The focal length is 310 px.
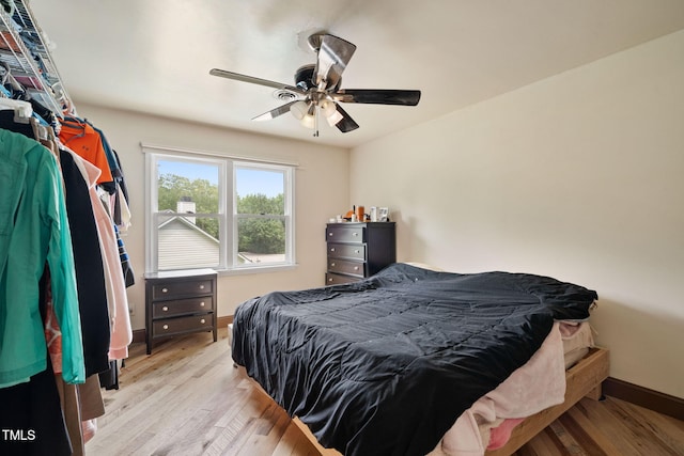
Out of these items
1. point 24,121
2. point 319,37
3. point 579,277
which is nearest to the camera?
point 24,121

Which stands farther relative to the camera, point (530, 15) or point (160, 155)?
point (160, 155)

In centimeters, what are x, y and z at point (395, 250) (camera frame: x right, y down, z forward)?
(69, 29, 401)

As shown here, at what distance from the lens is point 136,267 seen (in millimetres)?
3295

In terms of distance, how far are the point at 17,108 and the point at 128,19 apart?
4.15 ft

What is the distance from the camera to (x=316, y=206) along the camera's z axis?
4465 mm

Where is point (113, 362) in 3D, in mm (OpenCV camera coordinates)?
(-1006, 594, 1381)

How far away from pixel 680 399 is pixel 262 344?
8.72ft

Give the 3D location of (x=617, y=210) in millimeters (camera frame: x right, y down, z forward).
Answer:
(1956, -122, 2227)

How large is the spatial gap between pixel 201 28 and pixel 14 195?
5.11ft

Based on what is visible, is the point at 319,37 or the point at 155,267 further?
the point at 155,267

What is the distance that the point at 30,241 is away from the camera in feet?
2.70

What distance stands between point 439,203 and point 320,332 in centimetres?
232

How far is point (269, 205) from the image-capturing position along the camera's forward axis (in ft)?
13.8

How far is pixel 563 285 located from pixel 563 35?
1660mm

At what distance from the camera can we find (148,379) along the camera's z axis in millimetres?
2473

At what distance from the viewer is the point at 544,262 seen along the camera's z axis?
2615 millimetres

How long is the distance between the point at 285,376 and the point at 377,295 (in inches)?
43.9

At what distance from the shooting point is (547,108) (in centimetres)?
258

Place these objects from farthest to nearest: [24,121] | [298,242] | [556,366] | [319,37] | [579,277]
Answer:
[298,242]
[579,277]
[319,37]
[556,366]
[24,121]

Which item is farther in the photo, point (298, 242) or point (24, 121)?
point (298, 242)

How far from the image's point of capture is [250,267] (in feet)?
13.1

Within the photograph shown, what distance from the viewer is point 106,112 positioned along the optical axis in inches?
123
